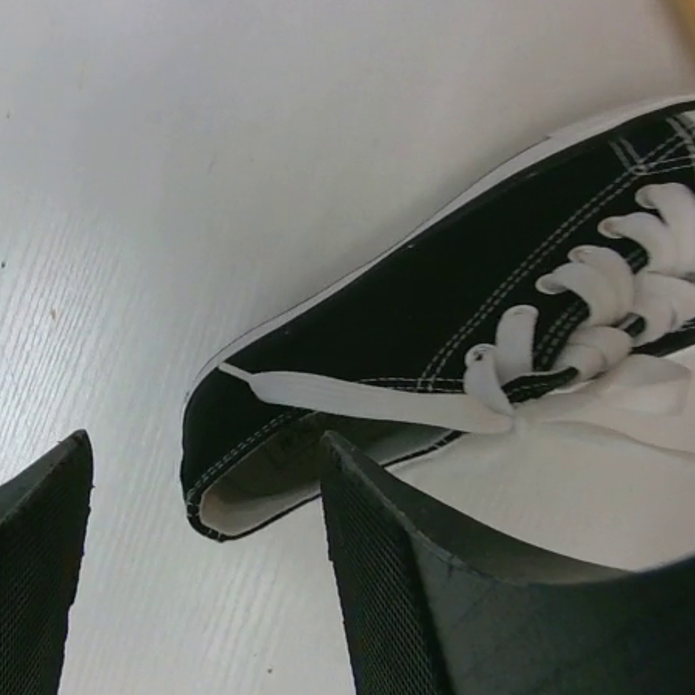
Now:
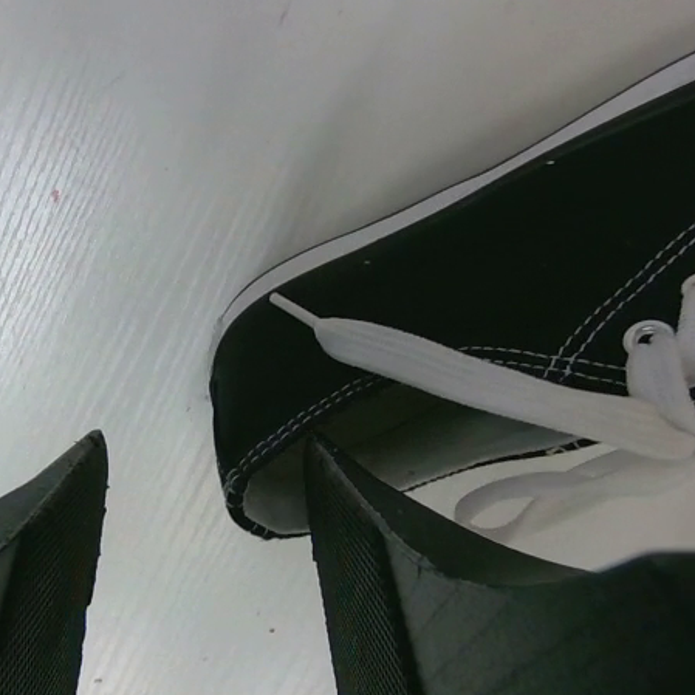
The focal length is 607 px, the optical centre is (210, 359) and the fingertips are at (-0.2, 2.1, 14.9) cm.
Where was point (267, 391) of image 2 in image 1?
[216, 437]
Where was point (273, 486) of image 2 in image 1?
[227, 505]
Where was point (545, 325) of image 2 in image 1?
[412, 358]
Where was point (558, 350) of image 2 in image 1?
[421, 374]
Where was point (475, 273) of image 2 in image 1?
[357, 331]
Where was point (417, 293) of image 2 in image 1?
[319, 351]
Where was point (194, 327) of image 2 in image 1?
[170, 406]
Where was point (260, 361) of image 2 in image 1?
[211, 417]
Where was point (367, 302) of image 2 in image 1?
[287, 359]
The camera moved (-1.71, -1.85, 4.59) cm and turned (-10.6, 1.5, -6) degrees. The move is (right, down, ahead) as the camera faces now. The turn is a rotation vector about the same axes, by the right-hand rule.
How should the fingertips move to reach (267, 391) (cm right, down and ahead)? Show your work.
In image 1: (216, 437)
Lens distortion: small
With the camera's turn undone = (216, 437) rotated by (10.6, -1.5, 6) degrees = (198, 324)
Parallax in x = 198 - 267 = -69 px
Pixels from centre = 198 - 210 = -12 px
Depth = (focal length * move right - pixels from centre * move ahead) / parallax = (607 * (-1.71) - (-12) * 4.59) / (-69) = (-1037.97 - (-55.08)) / (-69) = -982.89 / (-69) = 14.2 cm
Right of the camera = (x - centre x) * depth / focal length = (267 - 210) * 14.2 / 607 = 1.3 cm
Down from the camera = (y - centre y) * depth / focal length = (391 - 359) * 14.2 / 607 = 0.7 cm
Offset = (right, down, depth) - fingertips = (1.3, 0.7, 14.2) - (-0.2, 2.1, 14.9) = (1.5, -1.4, -0.7) cm
Would closing now pinch that exact spot? maybe
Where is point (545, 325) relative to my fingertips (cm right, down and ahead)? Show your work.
In image 1: (412, 358)
Lens distortion: small
With the camera's turn undone = (412, 358) rotated by (10.6, -1.5, 6) degrees = (402, 266)
Parallax in x = 402 - 545 = -143 px
Pixels from centre = 402 - 210 = 192 px
Depth = (focal length * move right - pixels from centre * move ahead) / parallax = (607 * (-1.71) - 192 * 4.59) / (-143) = (-1037.97 - 881.28) / (-143) = -1919.25 / (-143) = 13.4 cm
Right of the camera = (x - centre x) * depth / focal length = (545 - 210) * 13.4 / 607 = 7.4 cm
Down from the camera = (y - centre y) * depth / focal length = (325 - 359) * 13.4 / 607 = -0.8 cm
Offset = (right, down, depth) - fingertips = (7.4, -0.8, 13.4) - (-0.2, 2.1, 14.9) = (7.6, -2.9, -1.5) cm
Would closing now pinch that exact spot? no
